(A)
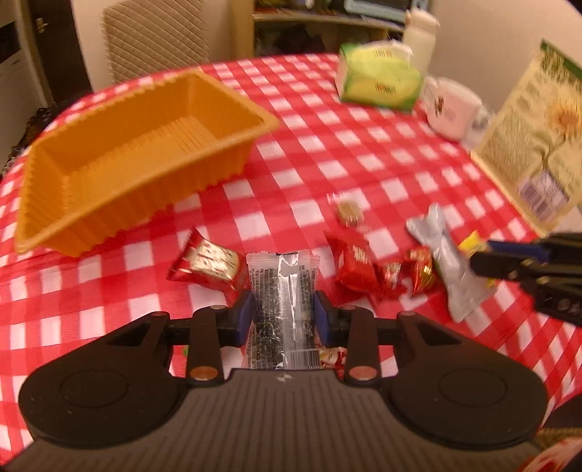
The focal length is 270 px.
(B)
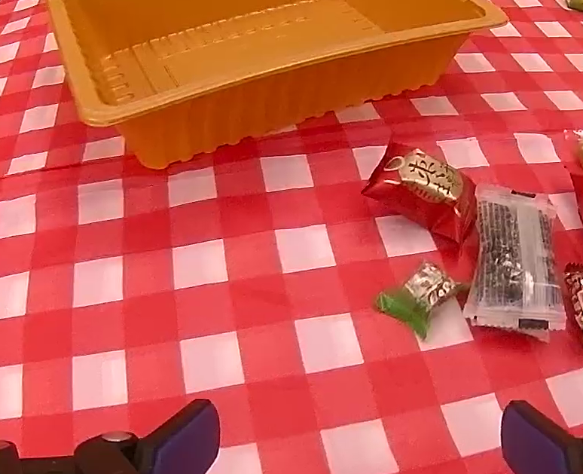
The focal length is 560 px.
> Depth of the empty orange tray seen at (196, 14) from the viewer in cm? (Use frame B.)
43.5 centimetres.
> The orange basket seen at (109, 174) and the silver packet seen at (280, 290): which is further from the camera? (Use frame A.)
The orange basket.
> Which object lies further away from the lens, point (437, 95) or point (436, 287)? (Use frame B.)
Point (437, 95).
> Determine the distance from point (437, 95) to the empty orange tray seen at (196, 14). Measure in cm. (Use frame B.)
20.8 centimetres.
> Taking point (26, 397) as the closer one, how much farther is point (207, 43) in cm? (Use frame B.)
18.5 centimetres.
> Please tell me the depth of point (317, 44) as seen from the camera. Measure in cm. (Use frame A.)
107.4 centimetres.
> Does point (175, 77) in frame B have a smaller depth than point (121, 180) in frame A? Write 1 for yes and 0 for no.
0
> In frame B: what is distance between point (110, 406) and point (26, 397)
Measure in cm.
4.5 centimetres.
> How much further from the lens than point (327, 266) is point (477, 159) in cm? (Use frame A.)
12.0 centimetres.
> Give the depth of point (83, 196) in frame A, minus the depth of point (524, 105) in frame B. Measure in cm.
-11.0 centimetres.
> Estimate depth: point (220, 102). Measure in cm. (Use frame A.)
29.7 centimetres.
